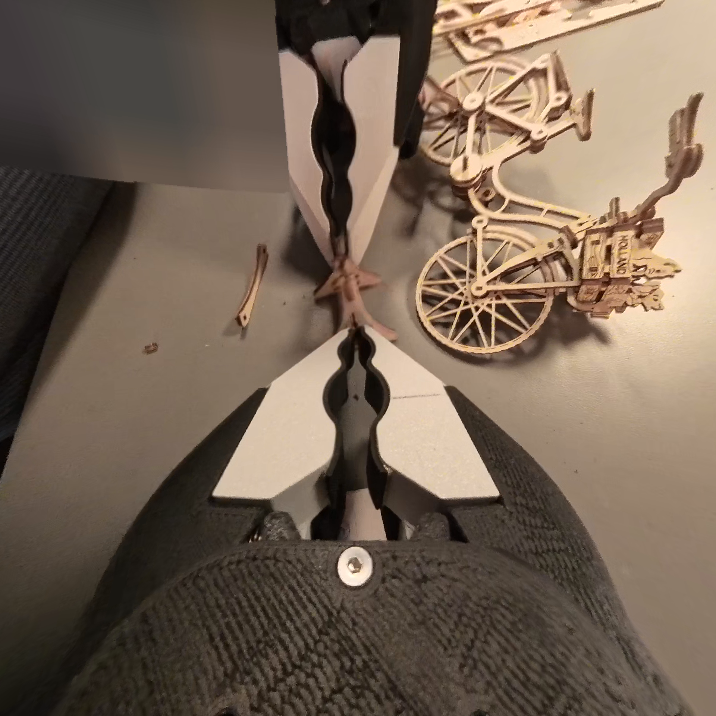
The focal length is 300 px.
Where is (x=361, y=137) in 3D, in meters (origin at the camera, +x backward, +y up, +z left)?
(-0.143, 0.105, -0.002)

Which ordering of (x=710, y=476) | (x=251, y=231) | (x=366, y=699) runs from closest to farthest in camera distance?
(x=366, y=699), (x=710, y=476), (x=251, y=231)

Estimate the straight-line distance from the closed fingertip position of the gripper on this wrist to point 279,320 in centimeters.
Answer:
5.1

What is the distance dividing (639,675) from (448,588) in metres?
0.027

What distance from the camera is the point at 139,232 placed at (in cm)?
21.2

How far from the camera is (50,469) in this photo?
0.157 m

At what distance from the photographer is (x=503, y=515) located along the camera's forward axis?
6.1 centimetres

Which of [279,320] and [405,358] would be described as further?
[279,320]

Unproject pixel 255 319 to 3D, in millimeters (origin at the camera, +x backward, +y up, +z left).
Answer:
(-177, 23, 60)

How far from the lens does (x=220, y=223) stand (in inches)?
8.14

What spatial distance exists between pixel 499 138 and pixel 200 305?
0.757ft

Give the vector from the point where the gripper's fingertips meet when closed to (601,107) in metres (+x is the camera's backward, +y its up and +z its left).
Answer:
(-0.055, 0.161, -0.169)

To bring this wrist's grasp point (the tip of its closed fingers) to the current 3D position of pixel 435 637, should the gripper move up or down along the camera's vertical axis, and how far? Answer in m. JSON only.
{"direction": "down", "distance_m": 0.053}

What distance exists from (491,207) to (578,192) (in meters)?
0.053

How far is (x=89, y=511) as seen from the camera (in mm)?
147

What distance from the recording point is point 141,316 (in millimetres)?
186

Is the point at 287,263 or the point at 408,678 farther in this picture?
the point at 287,263

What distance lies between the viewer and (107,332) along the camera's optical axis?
18.4 centimetres

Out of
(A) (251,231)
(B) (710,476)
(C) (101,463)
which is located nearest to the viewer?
(B) (710,476)

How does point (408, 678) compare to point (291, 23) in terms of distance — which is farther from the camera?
point (291, 23)

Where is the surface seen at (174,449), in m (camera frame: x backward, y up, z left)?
(-0.154, -0.047, 0.094)

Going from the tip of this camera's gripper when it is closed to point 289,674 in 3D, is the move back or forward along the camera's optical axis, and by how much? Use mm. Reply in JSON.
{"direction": "back", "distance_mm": 114}

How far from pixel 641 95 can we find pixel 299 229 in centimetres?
25.5

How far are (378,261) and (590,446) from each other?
0.143 m

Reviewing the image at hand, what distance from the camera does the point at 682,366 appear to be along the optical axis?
143 mm

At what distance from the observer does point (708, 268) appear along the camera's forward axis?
15.9 cm

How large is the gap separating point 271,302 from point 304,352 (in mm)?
40
